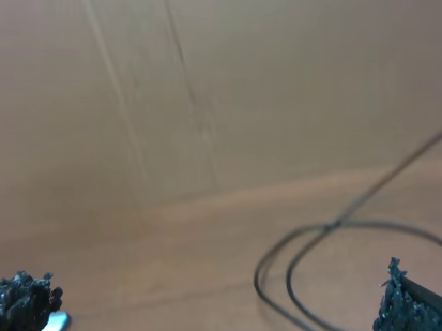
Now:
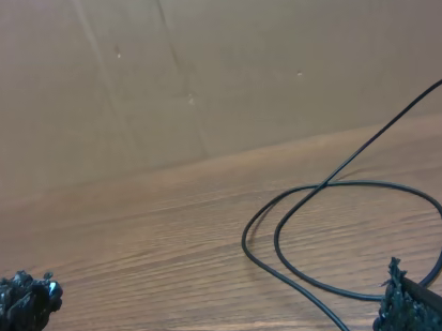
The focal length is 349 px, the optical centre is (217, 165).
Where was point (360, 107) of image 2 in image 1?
[370, 148]
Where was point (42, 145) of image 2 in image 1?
[57, 174]
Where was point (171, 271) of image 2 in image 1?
[182, 309]
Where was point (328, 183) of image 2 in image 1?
[341, 223]
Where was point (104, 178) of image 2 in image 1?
[116, 209]
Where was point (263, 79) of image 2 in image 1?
[276, 119]
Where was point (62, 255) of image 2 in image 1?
[73, 287]
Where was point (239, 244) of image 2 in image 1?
[250, 284]
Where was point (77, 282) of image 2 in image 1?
[87, 316]
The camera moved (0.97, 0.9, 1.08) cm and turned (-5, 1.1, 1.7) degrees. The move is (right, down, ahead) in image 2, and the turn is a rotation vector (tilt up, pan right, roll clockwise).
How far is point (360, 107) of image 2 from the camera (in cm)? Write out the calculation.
Same point in image 1: (370, 148)
Lens distortion: small
With the camera's turn undone = (370, 148) rotated by (5, -1.1, -1.7) degrees = (362, 113)
Shift in y = 113 - 107 = 6 px, too small to triangulate
Depth ≈ 58.0 cm
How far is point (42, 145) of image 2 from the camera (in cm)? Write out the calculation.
Same point in image 1: (57, 174)
Lens distortion: small
With the camera's turn undone = (57, 174) rotated by (5, -1.1, -1.7) degrees = (49, 148)
Shift in x = 49 - 42 = 7 px, too small to triangulate
Depth ≈ 71.3 cm
